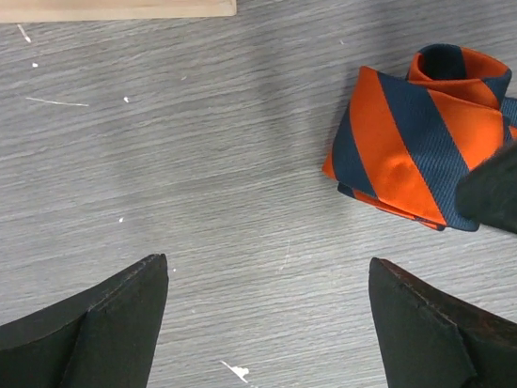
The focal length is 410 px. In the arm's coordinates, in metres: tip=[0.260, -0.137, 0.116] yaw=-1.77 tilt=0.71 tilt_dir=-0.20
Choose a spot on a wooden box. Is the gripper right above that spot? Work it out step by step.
Wooden box: at (119, 7)
Where the gripper would land: (269, 216)
Gap right in the image: about -0.076 m
Gap up in the image: about 0.112 m
Image right, in the arm's axes = (cos(yaw), sin(yaw)) = (cos(-1.77), sin(-1.77)) = (-0.198, -0.980)
Image up, in the arm's axes = (-sin(yaw), cos(yaw)) = (0.980, -0.198)
Move = gap right * image right + gap up * image up = -0.076 * (-0.198, -0.980) + 0.112 * (0.980, -0.198) = (0.125, 0.052) m
New position = tip + move = (0.260, -0.137) + (0.125, 0.052) = (0.385, -0.085) m
Length of the move = sqrt(0.125^2 + 0.052^2) = 0.135 m
Lined up (within 0.02 m)? 0.135 >= 0.02, so no
